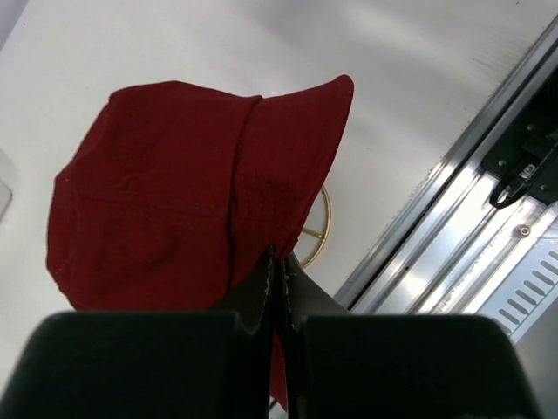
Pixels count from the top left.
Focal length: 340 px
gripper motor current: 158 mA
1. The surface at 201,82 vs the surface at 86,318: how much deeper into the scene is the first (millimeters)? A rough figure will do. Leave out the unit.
414
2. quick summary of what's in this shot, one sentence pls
A black gripper is at a dark red piece of fabric over a white surface, with a gold-coloured ring partly hidden behind it and a metal rail to the right.
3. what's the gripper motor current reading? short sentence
The gripper motor current is 158 mA.
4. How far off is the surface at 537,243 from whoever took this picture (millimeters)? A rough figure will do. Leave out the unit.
305
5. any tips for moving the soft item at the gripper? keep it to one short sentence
Keep a firm grip and lift it slowly so it doesn't snag on the ring behind it.
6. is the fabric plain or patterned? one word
Plain
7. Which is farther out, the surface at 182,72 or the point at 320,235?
surface at 182,72
